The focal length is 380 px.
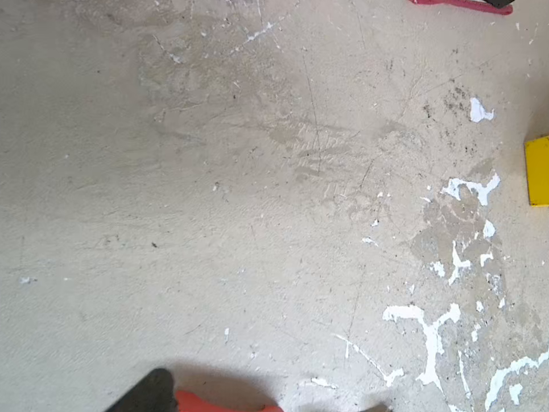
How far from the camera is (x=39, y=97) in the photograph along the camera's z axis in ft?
0.712

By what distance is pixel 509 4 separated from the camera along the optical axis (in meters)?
0.315

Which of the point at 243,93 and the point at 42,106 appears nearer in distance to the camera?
the point at 42,106

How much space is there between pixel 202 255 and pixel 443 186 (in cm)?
18.6

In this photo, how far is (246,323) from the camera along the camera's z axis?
0.238 m

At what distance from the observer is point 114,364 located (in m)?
0.219

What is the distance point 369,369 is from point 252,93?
0.614 feet

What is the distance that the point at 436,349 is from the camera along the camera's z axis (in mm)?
276

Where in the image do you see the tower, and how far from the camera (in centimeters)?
(543, 171), 30.1 centimeters

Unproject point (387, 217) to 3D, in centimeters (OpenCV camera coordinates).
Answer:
(8.3, 0.8, 27.1)

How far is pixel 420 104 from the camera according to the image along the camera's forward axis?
11.24 inches

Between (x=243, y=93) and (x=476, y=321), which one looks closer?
(x=243, y=93)

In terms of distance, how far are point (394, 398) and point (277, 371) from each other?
8.9 cm

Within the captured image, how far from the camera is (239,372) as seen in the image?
23.6 cm

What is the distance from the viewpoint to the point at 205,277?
0.234 m

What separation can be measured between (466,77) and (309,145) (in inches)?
6.48

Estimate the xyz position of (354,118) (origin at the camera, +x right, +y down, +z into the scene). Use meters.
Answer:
(0.058, -0.059, 0.267)
